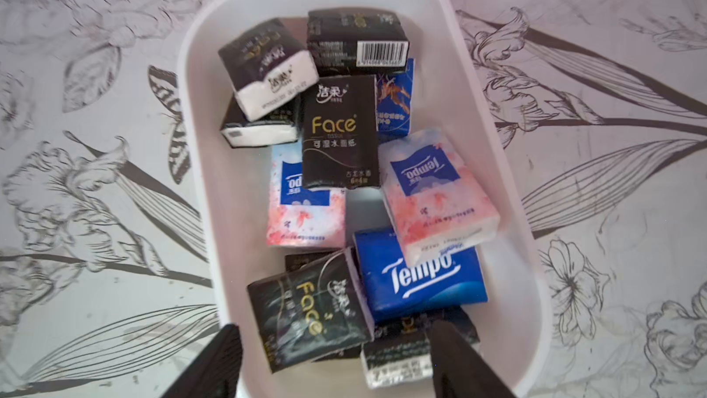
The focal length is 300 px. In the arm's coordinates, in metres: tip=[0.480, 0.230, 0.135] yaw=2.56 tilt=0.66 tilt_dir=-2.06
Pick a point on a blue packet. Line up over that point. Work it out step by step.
Blue packet: at (419, 279)
Spot straight below the gripper: (346, 296)
Offset right in the picture: about 0.044 m
Offset up in the picture: about 0.006 m
Picture right, in the arm's axes = (cos(yaw), sin(yaw)) = (cos(2.56), sin(2.56)) = (-0.836, 0.549)
Picture up, in the arm's axes = (-sin(yaw), cos(yaw)) = (-0.549, -0.836)
Move = offset right * picture right + offset up * picture up = 0.044 * (-0.836, 0.549) + 0.006 * (-0.549, -0.836) = (-0.040, 0.019) m
New position = tip + move = (0.480, 0.230) + (-0.040, 0.019) = (0.440, 0.249) m
Length of the move = sqrt((-0.040)^2 + 0.019^2) = 0.044 m
Lined up before moving (within 0.02 m)? 0.044 >= 0.02, so no
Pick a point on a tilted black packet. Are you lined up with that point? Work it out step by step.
Tilted black packet: at (309, 310)
Spot straight below the gripper: (346, 296)
Offset right in the picture: about -0.021 m
Offset up in the picture: about -0.009 m
Picture right, in the arm's axes = (cos(yaw), sin(yaw)) = (cos(2.56), sin(2.56)) = (-0.836, 0.549)
Picture up, in the arm's axes = (-sin(yaw), cos(yaw)) = (-0.549, -0.836)
Move = offset right * picture right + offset up * picture up = -0.021 * (-0.836, 0.549) + (-0.009) * (-0.549, -0.836) = (0.022, -0.004) m
New position = tip + move = (0.480, 0.230) + (0.022, -0.004) = (0.502, 0.226) m
Length of the move = sqrt(0.022^2 + (-0.004)^2) = 0.022 m
Lined up (within 0.02 m)? 0.022 >= 0.02, so no
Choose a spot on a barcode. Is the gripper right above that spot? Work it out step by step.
Barcode: at (380, 51)
Spot straight below the gripper: (346, 296)
Offset right in the picture: about 0.021 m
Offset up in the picture: about 0.134 m
Picture right, in the arm's axes = (cos(yaw), sin(yaw)) = (cos(2.56), sin(2.56)) = (-0.836, 0.549)
Picture up, in the arm's axes = (-sin(yaw), cos(yaw)) = (-0.549, -0.836)
Move = offset right * picture right + offset up * picture up = 0.021 * (-0.836, 0.549) + 0.134 * (-0.549, -0.836) = (-0.091, -0.100) m
New position = tip + move = (0.480, 0.230) + (-0.091, -0.100) = (0.389, 0.130) m
Length of the move = sqrt((-0.091)^2 + (-0.100)^2) = 0.135 m
Lined up (within 0.02 m)? 0.135 >= 0.02, so no
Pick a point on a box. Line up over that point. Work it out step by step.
Box: at (219, 188)
Spot straight below the gripper: (346, 296)
Offset right in the picture: about -0.076 m
Offset up in the picture: about 0.055 m
Picture right, in the arm's axes = (cos(yaw), sin(yaw)) = (cos(2.56), sin(2.56)) = (-0.836, 0.549)
Picture up, in the arm's axes = (-sin(yaw), cos(yaw)) = (-0.549, -0.836)
Move = offset right * picture right + offset up * picture up = -0.076 * (-0.836, 0.549) + 0.055 * (-0.549, -0.836) = (0.033, -0.088) m
New position = tip + move = (0.480, 0.230) + (0.033, -0.088) = (0.513, 0.142) m
Length of the move = sqrt(0.033^2 + (-0.088)^2) = 0.094 m
Lined up before moving (within 0.02 m)? 0.094 >= 0.02, so no
